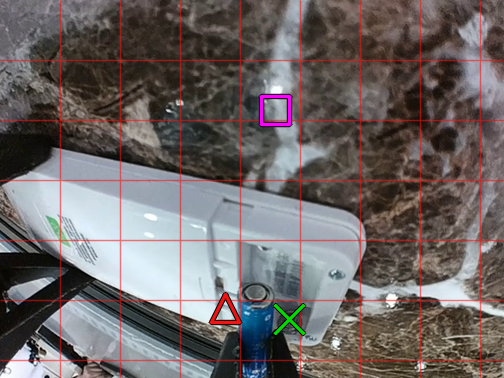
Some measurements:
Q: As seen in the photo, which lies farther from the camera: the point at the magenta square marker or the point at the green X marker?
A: The point at the green X marker is deeper.
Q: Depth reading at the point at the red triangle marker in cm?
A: It's 8.9 centimeters away.
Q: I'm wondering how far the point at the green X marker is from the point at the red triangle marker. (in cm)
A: My estimate is 2.1 centimeters.
